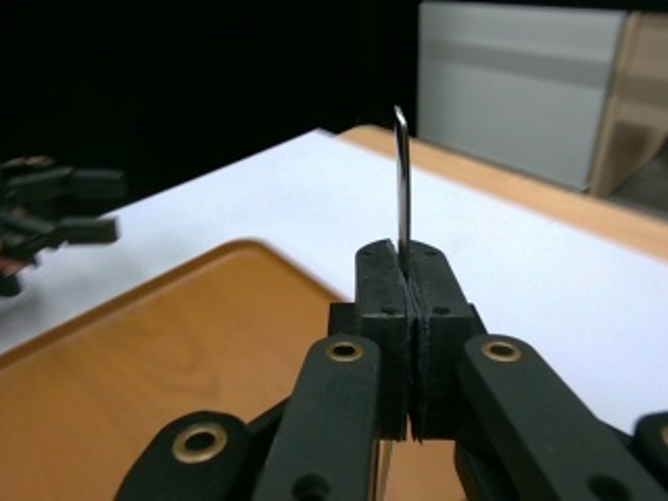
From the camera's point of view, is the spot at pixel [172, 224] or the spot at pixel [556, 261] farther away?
the spot at pixel [172, 224]
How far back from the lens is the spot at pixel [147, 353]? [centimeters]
~36.8 cm
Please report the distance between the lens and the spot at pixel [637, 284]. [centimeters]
~36.1 cm
